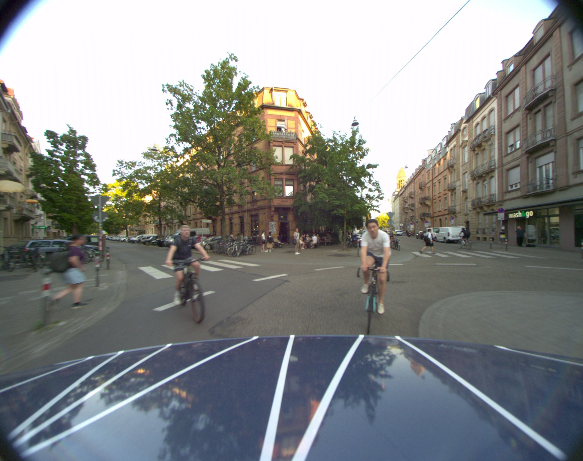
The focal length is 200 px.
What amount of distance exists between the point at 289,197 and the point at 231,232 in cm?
1123

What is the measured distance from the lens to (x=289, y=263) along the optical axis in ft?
38.3

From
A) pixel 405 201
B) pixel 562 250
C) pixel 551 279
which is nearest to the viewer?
pixel 551 279

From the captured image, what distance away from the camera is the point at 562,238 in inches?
547

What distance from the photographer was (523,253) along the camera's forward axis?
13575 millimetres

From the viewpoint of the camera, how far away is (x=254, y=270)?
9607 millimetres

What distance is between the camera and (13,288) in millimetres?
6589

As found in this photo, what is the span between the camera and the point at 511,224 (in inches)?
746

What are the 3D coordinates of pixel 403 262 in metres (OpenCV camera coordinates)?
(6.17, 1.63, 11.36)

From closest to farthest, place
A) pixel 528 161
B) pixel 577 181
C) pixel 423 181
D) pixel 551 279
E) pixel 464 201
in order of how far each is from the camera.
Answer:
pixel 551 279
pixel 577 181
pixel 528 161
pixel 464 201
pixel 423 181

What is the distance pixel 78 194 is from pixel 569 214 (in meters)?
39.0

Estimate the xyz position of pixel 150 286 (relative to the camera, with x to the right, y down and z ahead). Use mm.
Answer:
(-4703, 1768, 6762)

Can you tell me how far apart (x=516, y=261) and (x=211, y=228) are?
110 feet

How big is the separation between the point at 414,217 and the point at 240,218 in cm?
5307

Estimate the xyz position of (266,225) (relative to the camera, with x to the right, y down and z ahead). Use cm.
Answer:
(-296, -79, 2324)

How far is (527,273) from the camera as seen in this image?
7.64m

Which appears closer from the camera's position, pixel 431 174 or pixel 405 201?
pixel 431 174

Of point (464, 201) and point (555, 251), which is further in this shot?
point (464, 201)

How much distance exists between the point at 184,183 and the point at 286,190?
10.1 metres

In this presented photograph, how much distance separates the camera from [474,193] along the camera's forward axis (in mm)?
25324

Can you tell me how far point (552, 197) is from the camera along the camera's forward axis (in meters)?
14.8

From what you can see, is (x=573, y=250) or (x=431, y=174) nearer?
(x=573, y=250)

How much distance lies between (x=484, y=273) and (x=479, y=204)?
70.5 ft
